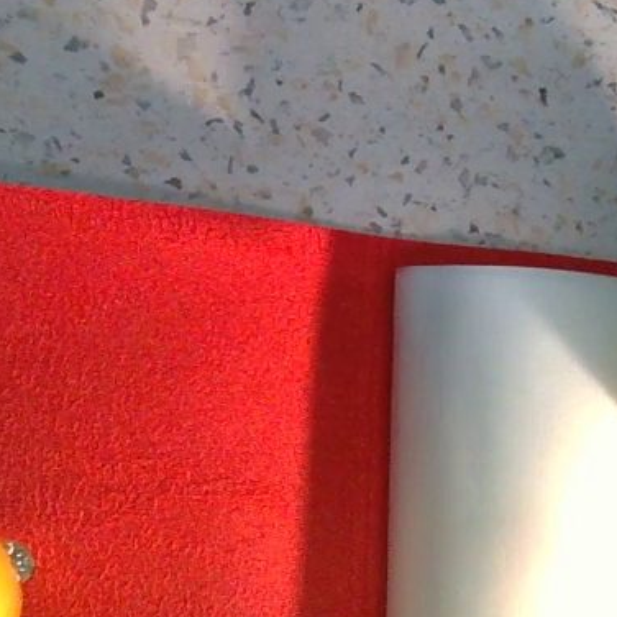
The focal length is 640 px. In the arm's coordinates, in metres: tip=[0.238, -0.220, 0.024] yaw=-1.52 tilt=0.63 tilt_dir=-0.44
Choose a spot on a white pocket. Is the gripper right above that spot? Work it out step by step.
White pocket: pixel (522, 493)
Going straight down, the gripper lands at: (293, 557)
Offset right in the picture ≈ 0.036 m
Offset up in the picture ≈ 0.011 m
Picture right, in the arm's axes = (cos(yaw), sin(yaw)) = (cos(-1.52), sin(-1.52)) = (0.051, -0.999)
Picture up, in the arm's axes = (-sin(yaw), cos(yaw)) = (0.999, 0.051)
Move = offset right * picture right + offset up * picture up = 0.036 * (0.051, -0.999) + 0.011 * (0.999, 0.051) = (0.013, -0.035) m
New position = tip + move = (0.238, -0.220) + (0.013, -0.035) = (0.251, -0.255) m
Distance to move = sqrt(0.013^2 + (-0.035)^2) = 0.037 m
Lined up (within 0.02 m)? 0.037 >= 0.02, so no
